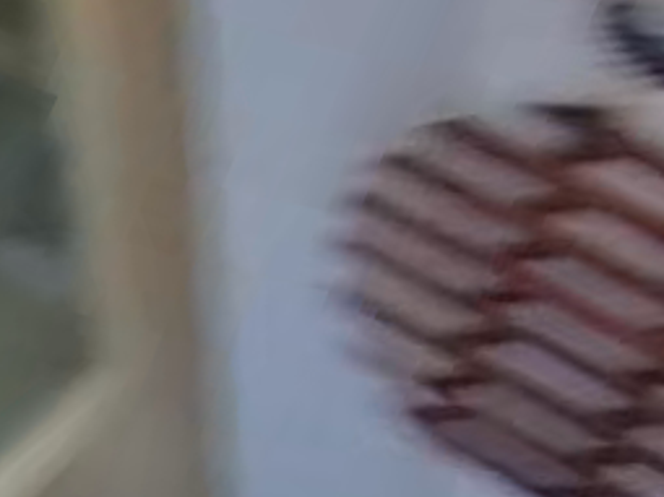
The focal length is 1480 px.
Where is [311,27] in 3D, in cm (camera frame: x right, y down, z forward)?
(-1.6, -16.4, 109.9)

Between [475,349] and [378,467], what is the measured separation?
0.412 meters

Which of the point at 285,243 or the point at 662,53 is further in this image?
the point at 285,243

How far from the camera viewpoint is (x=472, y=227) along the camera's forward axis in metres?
0.908

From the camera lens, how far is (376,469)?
4.439 ft

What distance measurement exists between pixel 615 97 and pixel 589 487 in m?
0.292

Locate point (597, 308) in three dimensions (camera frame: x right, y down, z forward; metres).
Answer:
(0.159, 0.036, 0.912)

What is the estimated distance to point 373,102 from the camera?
46.25 inches

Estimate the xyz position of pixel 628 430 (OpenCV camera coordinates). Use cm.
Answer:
(18.6, 11.4, 95.9)

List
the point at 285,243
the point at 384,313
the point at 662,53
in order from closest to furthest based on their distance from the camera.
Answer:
1. the point at 662,53
2. the point at 384,313
3. the point at 285,243

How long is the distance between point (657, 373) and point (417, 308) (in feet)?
0.490

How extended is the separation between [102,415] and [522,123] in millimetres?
466

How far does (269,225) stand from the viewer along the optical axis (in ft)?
4.273

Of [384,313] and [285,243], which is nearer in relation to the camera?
[384,313]

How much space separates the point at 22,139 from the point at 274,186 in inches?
8.58

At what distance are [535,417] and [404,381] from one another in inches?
3.42

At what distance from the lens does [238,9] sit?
1.084m

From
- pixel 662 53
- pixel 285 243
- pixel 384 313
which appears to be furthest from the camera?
pixel 285 243

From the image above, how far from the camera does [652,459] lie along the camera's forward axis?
0.963 meters

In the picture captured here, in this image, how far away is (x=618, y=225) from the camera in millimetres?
875

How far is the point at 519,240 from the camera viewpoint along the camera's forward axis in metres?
0.905

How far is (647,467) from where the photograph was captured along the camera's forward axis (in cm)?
96.6

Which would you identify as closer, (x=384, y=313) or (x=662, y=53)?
(x=662, y=53)
